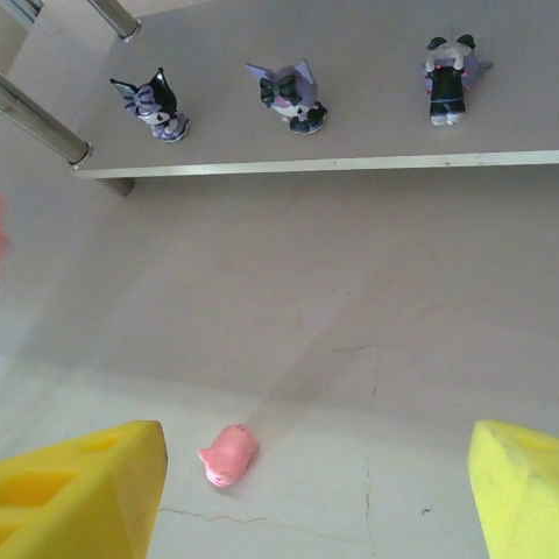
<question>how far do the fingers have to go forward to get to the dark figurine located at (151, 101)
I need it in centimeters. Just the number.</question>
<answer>32.1</answer>
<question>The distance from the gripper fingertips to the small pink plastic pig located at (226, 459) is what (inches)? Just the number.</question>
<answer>10.6</answer>
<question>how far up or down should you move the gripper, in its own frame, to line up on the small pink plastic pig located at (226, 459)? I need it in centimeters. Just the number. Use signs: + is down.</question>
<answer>19.7</answer>
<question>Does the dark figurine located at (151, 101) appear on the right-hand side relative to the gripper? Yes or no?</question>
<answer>No.</answer>
